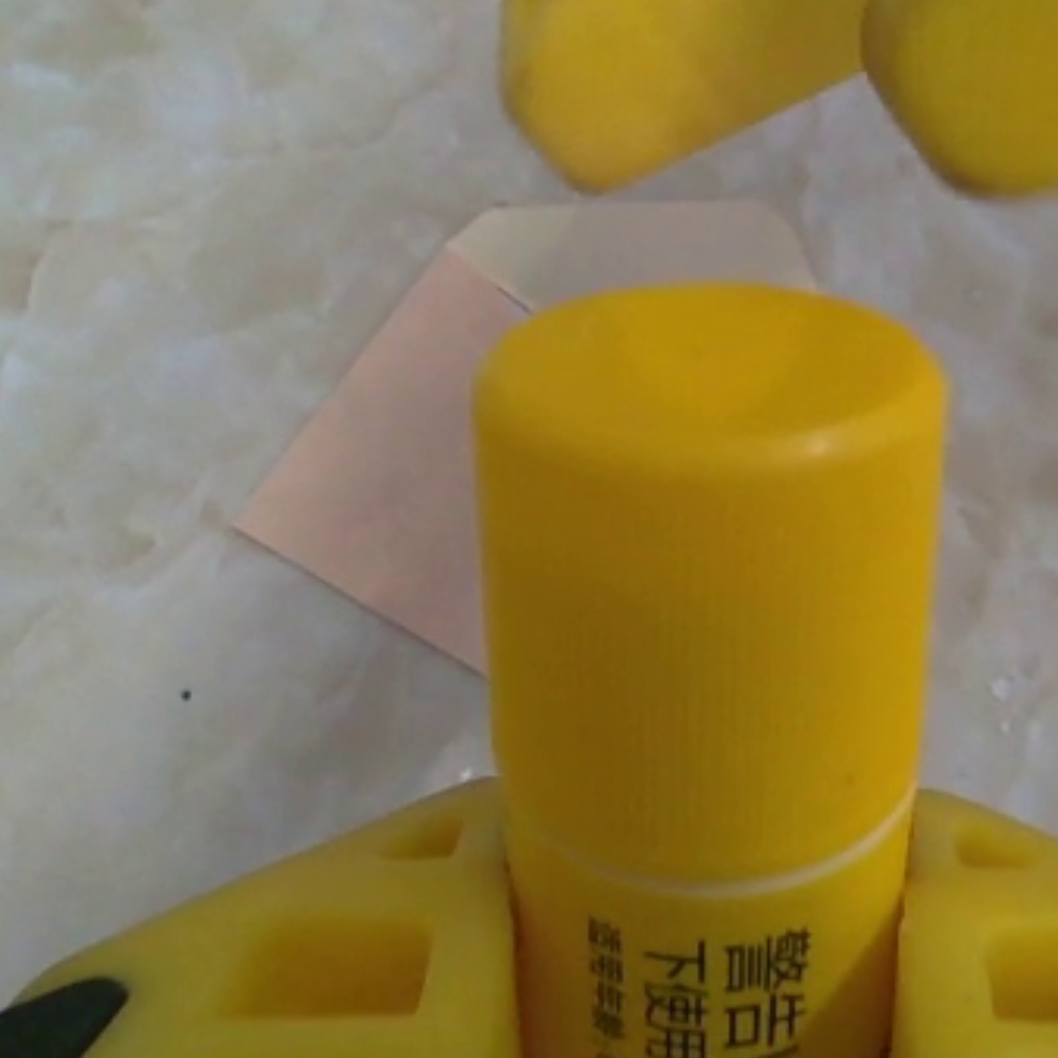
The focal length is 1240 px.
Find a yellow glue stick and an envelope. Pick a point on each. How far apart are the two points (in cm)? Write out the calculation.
Yellow glue stick: at (705, 455), depth ~ 5.5 cm
Envelope: at (364, 502), depth ~ 33.7 cm
Difference in the image plane ~ 9.4 cm
Depth difference = 33.7 - 5.5 = 28.2 cm
Total distance = sqrt(difference in the image plane**2 + depth difference**2) = sqrt(9.4**2 + 28.2**2) = 29.7 cm
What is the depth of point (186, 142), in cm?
36.7
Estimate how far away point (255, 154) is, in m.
0.374
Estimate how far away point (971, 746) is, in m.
0.372
